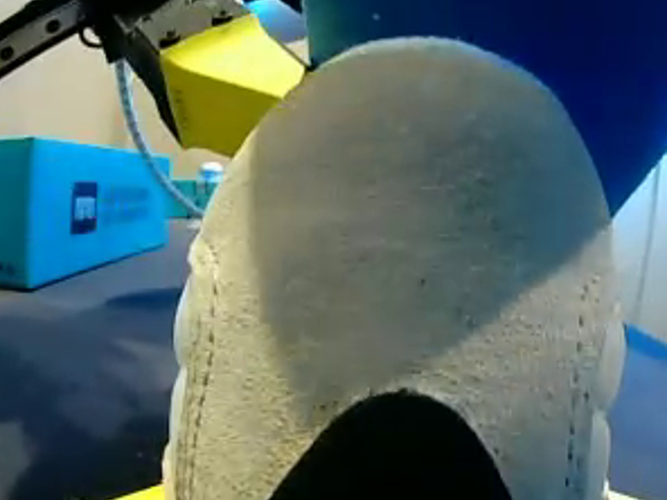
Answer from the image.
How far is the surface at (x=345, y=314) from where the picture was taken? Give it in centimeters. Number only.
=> 7
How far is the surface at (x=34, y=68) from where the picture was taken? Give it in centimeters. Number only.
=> 206
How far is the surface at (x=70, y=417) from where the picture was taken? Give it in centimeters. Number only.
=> 19
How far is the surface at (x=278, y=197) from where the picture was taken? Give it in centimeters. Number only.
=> 7
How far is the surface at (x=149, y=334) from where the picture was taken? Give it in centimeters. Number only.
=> 31
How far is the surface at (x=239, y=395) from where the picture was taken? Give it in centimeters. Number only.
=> 7
